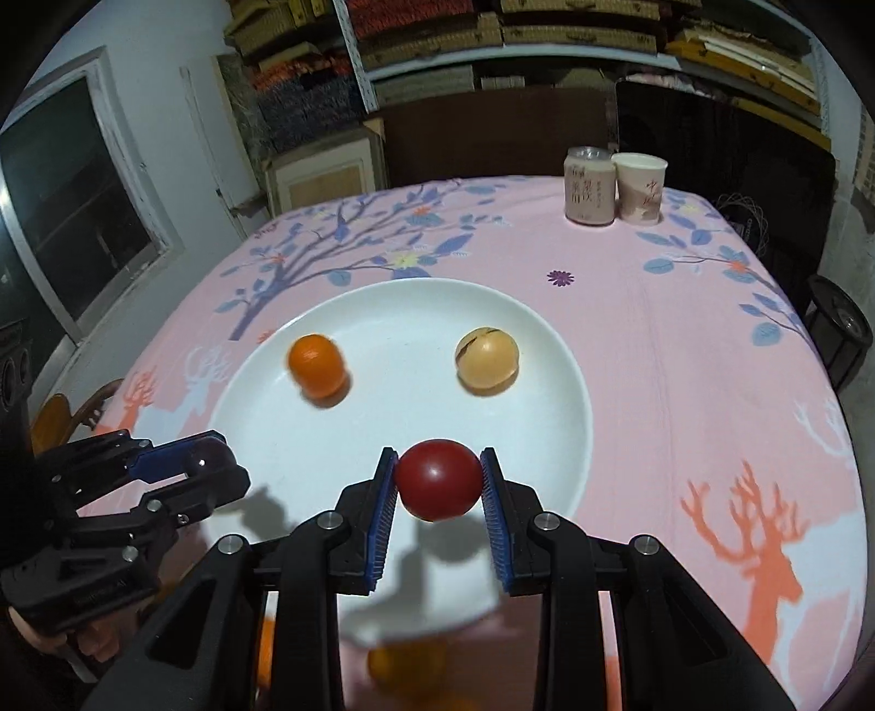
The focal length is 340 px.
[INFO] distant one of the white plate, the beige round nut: the white plate
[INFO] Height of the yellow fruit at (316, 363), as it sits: 5 cm
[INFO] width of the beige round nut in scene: 4 cm
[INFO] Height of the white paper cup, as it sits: 8 cm
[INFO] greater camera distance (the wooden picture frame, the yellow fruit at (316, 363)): the wooden picture frame
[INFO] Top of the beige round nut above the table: 4 cm
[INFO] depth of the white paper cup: 29 cm
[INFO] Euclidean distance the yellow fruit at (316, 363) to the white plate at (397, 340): 7 cm
